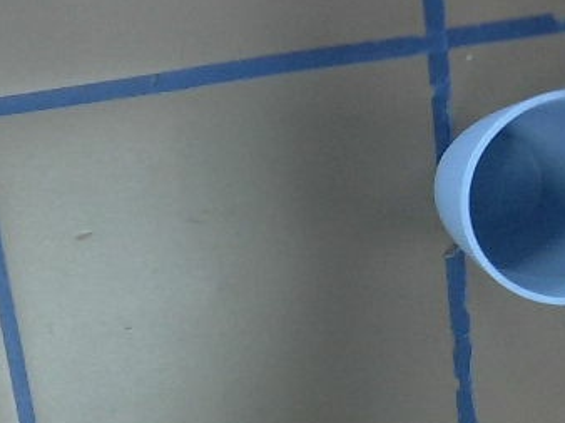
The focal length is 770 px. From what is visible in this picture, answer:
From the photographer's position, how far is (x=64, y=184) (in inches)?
16.95

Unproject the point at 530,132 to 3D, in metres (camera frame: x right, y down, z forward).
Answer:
(0.125, -0.039, 0.415)

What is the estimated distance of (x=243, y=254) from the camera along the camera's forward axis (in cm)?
43.5

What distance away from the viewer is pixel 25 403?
0.44 m

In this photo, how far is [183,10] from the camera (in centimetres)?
42.1

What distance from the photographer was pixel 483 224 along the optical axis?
43.2 centimetres

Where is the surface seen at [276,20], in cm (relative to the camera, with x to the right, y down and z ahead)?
(-0.4, -10.1, 42.2)

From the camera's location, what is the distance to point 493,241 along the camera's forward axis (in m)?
0.43

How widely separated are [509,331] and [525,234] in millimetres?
55

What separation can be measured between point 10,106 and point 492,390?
314 millimetres

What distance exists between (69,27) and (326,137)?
0.502ft

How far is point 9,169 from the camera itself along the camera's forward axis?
0.43 m

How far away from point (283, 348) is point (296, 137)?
11.9 centimetres

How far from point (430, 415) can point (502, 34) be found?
0.688 ft

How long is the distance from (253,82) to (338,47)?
0.05m

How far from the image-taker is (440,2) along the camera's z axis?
0.42 metres

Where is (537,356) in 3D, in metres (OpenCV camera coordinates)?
(0.140, 0.081, 0.441)

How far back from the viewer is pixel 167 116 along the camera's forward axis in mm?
427
